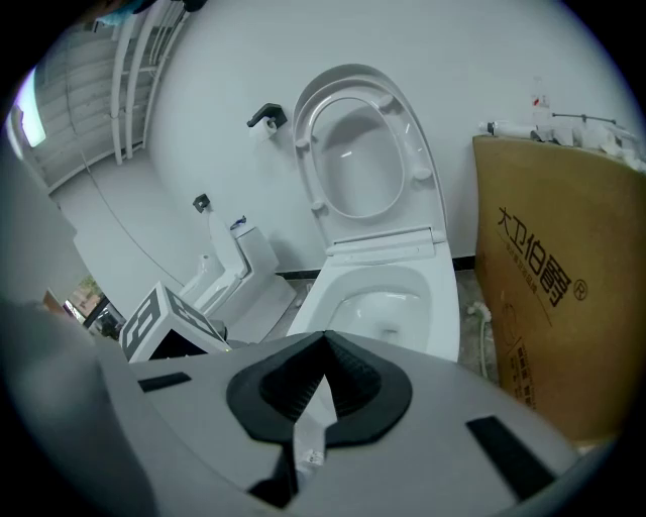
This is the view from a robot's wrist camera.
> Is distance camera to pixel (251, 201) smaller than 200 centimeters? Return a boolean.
true
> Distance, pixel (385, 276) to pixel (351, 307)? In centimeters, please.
15.5 centimeters
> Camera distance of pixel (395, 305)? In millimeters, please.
444 millimeters
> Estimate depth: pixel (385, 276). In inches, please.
16.5 inches
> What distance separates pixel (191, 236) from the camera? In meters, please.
1.885 meters
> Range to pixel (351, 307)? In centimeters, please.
48.6 centimeters
